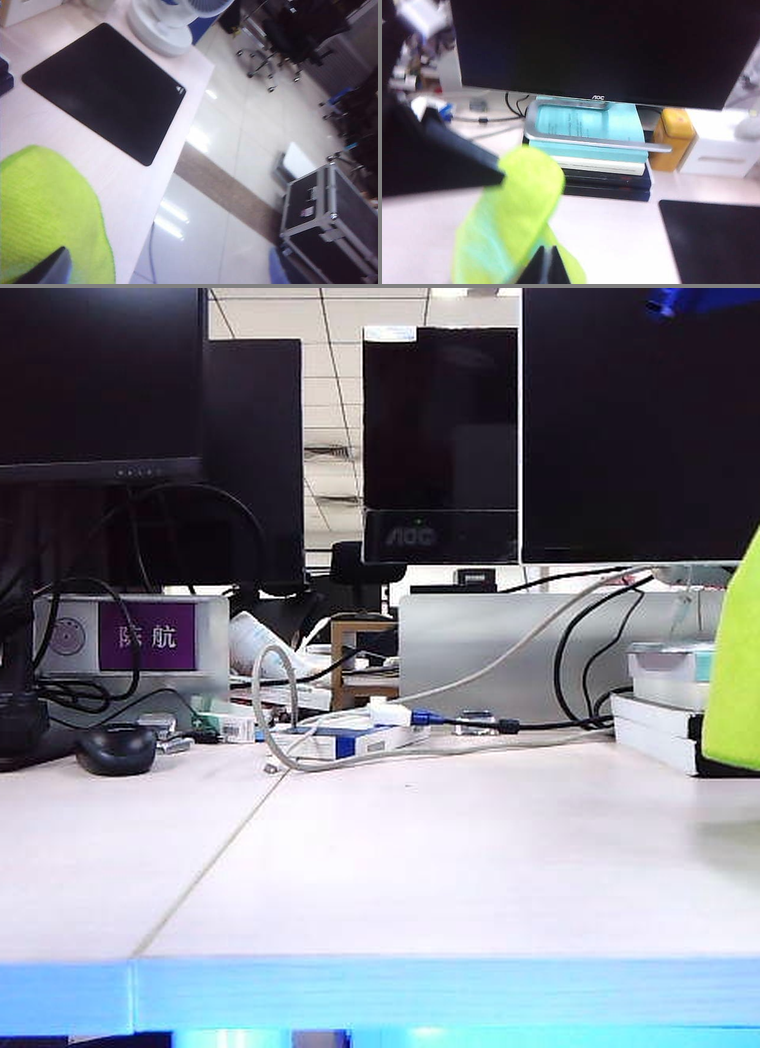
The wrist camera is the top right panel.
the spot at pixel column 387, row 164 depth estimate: 0.16 meters
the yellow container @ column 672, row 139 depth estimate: 0.62 meters
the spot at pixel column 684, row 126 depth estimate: 0.62 meters
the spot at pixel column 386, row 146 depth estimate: 0.16 meters
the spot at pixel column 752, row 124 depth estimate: 0.61 meters
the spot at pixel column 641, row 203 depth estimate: 0.61 meters
